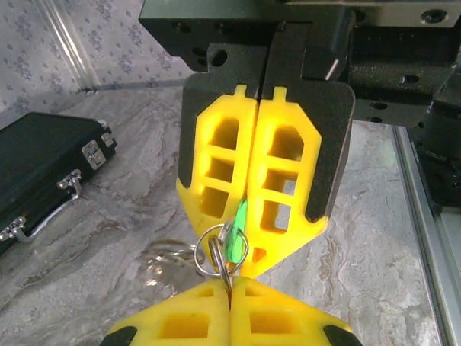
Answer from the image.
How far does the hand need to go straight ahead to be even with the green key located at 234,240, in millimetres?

That'd be 11 mm.

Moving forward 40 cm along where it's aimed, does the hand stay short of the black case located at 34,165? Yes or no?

no

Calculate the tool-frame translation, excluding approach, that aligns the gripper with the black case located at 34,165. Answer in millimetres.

It's 258 mm left and 78 mm down in the gripper's frame.

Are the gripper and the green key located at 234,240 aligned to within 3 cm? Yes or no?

yes

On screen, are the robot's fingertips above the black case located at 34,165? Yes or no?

No.

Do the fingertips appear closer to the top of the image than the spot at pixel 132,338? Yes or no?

Yes.

